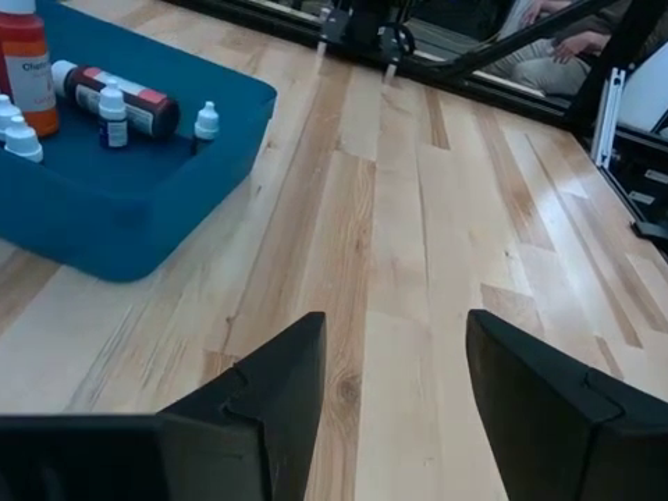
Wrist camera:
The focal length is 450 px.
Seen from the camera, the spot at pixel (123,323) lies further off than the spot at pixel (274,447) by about 6.8 inches.
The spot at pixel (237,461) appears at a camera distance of 2.0 inches.
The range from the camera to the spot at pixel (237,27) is 25.8 inches.
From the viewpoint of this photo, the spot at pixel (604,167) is 24.3 inches away.
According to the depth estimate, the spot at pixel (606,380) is 2.6 inches from the camera.
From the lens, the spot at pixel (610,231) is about 18.5 inches away.
